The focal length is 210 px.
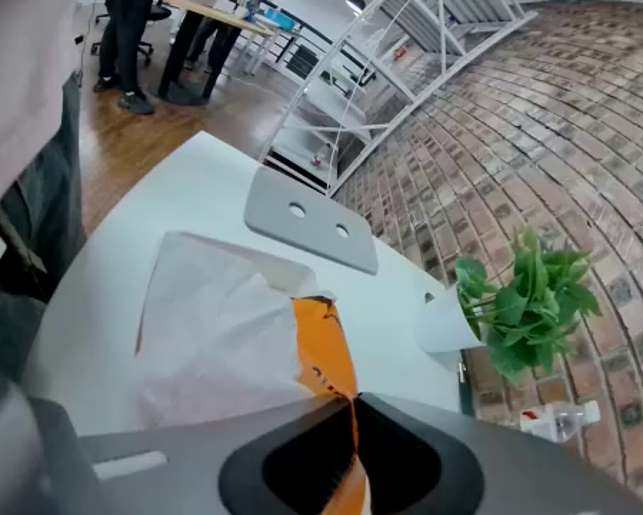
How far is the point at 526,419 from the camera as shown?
0.551 ft

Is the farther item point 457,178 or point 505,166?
point 457,178

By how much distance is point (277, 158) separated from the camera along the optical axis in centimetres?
140.6

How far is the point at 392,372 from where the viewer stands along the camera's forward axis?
0.730ft

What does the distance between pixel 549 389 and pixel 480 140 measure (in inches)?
29.30

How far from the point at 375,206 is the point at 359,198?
214 mm

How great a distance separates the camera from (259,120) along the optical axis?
1753 millimetres

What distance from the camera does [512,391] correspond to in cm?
23.8

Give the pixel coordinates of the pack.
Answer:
(215, 331)

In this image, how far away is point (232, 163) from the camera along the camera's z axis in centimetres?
26.4

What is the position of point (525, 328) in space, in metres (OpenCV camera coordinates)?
(0.228, 0.074, 0.168)

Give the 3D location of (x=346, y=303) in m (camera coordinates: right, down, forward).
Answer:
(0.029, 0.054, 0.247)

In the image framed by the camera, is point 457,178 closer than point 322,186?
Yes

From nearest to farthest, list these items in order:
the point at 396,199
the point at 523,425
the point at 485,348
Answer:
the point at 523,425
the point at 485,348
the point at 396,199

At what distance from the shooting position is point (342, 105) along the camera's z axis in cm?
147.3

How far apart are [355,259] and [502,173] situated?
52.2 cm

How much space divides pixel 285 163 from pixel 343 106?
62.7cm

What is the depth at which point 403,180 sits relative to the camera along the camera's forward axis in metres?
0.861
